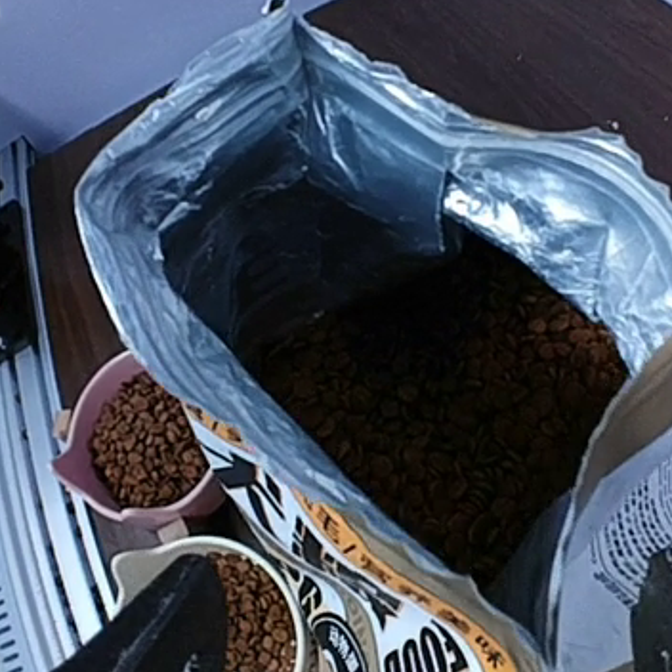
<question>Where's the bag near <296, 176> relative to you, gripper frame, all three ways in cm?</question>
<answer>Left 4.5 cm, then up 1.8 cm, then forward 15.3 cm</answer>
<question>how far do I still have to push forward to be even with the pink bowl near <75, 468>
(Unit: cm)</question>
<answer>22.0 cm</answer>
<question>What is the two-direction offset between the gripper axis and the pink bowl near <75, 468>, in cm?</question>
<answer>Left 23.2 cm, then down 20.1 cm</answer>
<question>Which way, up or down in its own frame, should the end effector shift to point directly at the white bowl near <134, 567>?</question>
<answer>Down</answer>
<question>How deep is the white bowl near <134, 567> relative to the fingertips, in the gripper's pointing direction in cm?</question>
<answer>16.0 cm</answer>
